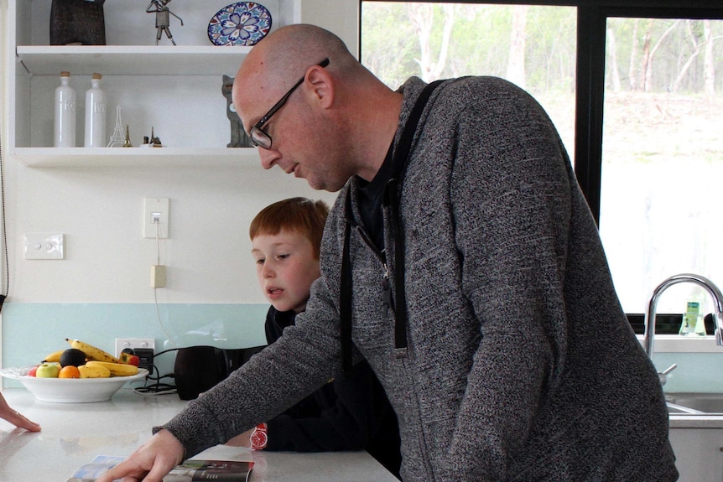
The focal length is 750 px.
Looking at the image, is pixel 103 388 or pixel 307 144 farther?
pixel 103 388

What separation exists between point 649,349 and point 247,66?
1.53 m

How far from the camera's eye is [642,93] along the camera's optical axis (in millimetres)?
2561

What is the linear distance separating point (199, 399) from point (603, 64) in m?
1.88

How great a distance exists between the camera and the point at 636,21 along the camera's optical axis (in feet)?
8.34

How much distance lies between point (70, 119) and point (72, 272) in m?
0.46

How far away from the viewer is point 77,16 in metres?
2.06

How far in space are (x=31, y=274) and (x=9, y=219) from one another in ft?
0.59

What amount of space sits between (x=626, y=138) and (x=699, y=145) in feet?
0.87

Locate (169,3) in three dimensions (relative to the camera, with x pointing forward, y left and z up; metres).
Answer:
(2.21, 0.57, 0.70)

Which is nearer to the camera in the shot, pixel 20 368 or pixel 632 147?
pixel 20 368

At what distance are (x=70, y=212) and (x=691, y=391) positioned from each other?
204 centimetres

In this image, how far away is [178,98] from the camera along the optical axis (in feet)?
7.40

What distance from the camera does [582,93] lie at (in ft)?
8.21

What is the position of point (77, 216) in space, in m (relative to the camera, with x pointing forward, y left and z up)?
(2.25, 0.85, 0.07)

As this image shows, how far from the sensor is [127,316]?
224 cm

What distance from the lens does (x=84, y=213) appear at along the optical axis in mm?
2254

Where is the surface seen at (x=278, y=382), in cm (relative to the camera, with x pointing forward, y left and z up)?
(126, 14, -24)

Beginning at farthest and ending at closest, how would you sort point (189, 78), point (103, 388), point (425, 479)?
point (189, 78), point (103, 388), point (425, 479)

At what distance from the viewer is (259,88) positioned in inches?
42.5

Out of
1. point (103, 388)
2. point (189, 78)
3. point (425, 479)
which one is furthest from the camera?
point (189, 78)

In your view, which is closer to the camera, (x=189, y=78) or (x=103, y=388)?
(x=103, y=388)

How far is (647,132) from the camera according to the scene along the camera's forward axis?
101 inches
